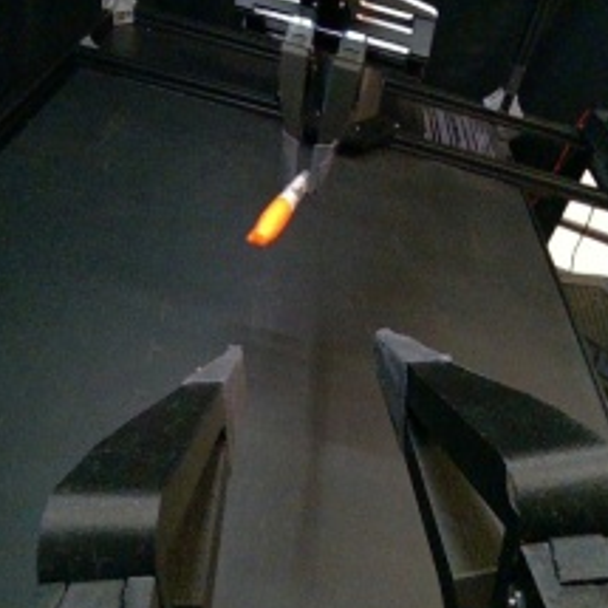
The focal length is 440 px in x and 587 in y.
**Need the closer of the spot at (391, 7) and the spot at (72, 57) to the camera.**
The spot at (391, 7), by the look of it.

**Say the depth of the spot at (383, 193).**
Looks like 627 millimeters.

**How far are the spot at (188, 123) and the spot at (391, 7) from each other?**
Estimated: 411 millimeters.

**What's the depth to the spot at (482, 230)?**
Estimated at 619 millimeters.

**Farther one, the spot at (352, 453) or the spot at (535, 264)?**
It's the spot at (535, 264).

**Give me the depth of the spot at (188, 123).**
I'd estimate 639 millimeters.

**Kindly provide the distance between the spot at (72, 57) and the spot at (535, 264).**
Close to 722 millimeters.

